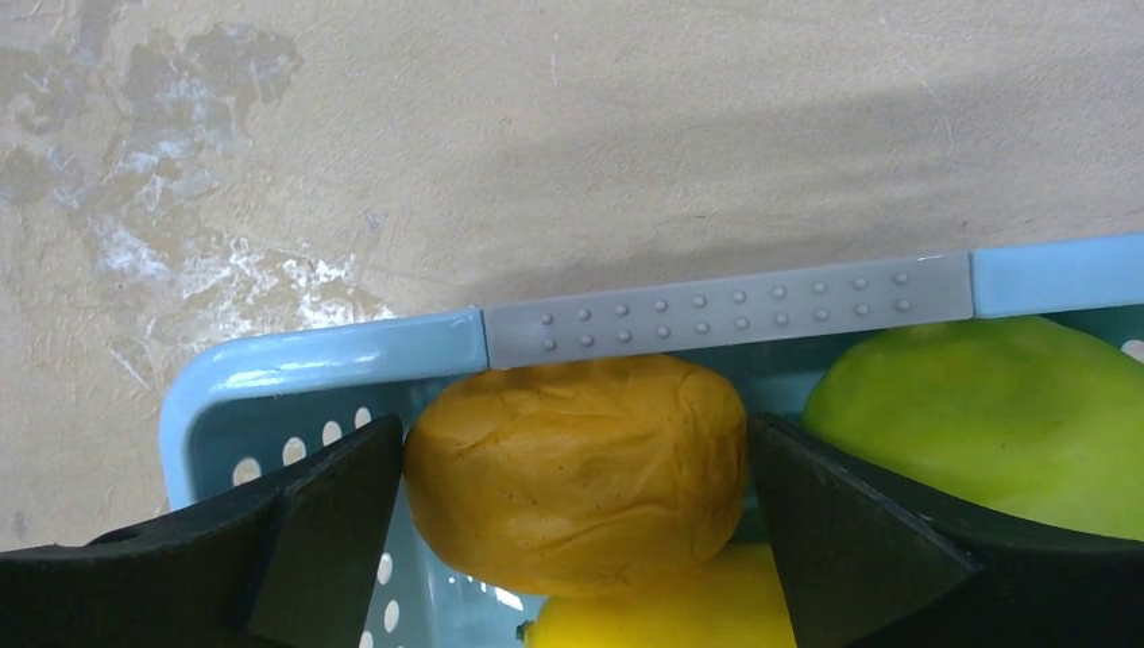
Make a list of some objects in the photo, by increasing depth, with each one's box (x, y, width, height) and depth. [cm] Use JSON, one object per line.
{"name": "yellow toy fruit", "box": [804, 317, 340, 223], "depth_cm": 10.8}
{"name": "blue plastic basket", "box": [159, 232, 985, 416], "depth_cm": 11.2}
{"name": "yellow toy fruit", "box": [403, 355, 344, 242], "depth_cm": 13.2}
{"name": "yellow toy fruit", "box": [518, 544, 278, 104], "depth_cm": 14.3}

